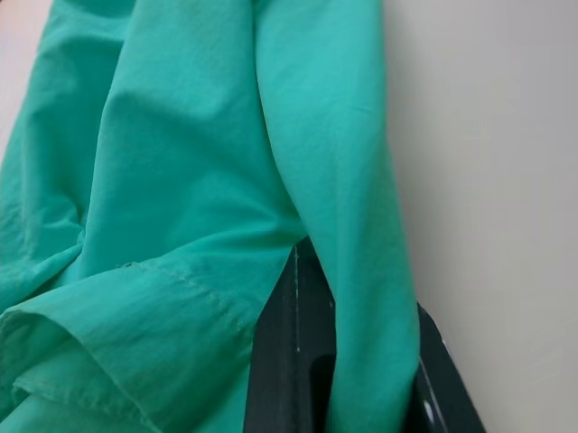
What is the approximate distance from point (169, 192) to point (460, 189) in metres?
0.084

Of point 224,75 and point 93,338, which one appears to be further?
point 224,75

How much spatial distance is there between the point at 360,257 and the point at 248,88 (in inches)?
2.24

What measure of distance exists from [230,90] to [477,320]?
0.088 m

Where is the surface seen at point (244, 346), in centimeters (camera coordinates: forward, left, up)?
(7.5, 0.9, -2.8)

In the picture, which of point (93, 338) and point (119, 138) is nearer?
point (93, 338)

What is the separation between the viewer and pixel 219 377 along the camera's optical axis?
0.075 meters

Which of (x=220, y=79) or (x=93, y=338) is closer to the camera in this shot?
(x=93, y=338)

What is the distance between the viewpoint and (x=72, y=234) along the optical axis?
0.110m

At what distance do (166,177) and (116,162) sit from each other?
14mm

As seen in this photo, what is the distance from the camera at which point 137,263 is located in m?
0.085

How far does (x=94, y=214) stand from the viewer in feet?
0.317

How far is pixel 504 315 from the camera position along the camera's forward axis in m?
0.089

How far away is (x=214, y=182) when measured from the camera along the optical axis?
96 millimetres

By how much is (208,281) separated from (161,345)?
0.016 metres

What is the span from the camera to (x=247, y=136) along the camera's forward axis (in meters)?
0.092

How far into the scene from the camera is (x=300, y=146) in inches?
2.98

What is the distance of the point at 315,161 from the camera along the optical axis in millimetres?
72

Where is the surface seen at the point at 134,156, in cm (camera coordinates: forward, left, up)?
(9.4, 4.1, 1.6)

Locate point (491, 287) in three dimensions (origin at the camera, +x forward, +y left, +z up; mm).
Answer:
(93, -53, -19)
